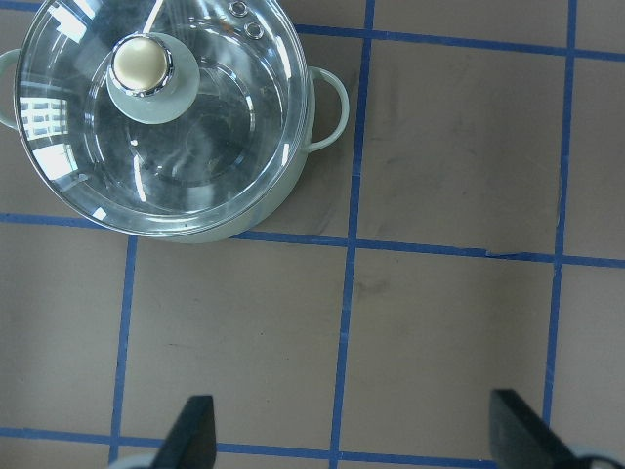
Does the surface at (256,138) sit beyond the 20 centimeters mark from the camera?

yes

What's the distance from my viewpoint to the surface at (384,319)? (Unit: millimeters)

505 millimeters

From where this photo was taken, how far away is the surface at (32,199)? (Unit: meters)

0.497 meters

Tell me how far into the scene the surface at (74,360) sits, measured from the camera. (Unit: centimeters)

49.7 centimeters

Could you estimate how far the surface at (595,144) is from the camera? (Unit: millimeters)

514 millimeters

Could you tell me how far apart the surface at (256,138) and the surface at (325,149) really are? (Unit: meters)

0.119 meters

